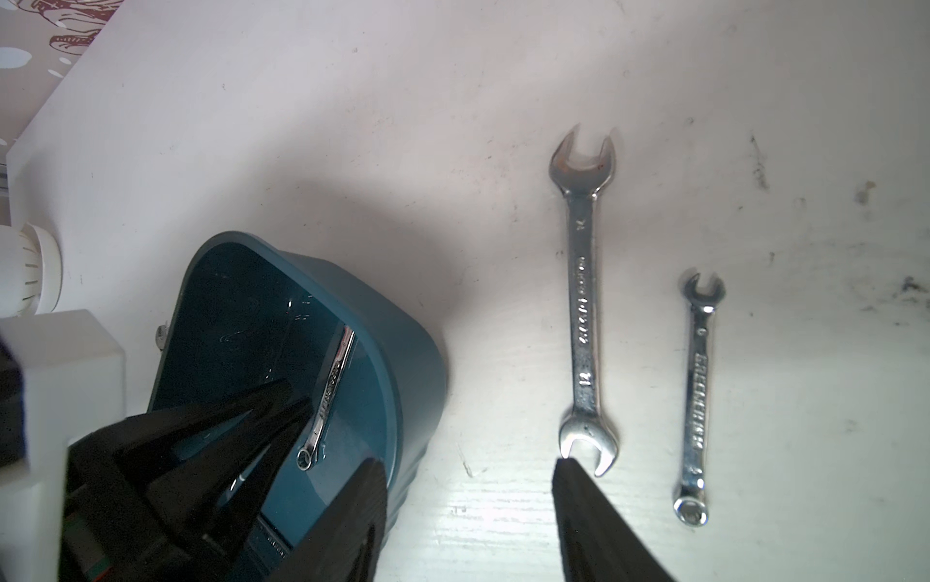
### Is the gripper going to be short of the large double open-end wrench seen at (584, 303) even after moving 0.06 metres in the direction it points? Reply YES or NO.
YES

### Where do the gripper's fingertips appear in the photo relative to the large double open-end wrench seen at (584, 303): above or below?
below

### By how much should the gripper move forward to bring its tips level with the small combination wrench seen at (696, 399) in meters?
0.042 metres

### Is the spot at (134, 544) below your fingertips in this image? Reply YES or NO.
YES

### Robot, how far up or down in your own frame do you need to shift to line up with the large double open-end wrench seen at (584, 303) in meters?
0.012 metres up

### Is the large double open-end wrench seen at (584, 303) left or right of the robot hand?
right

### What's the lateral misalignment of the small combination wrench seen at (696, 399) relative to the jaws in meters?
0.097 metres to the right

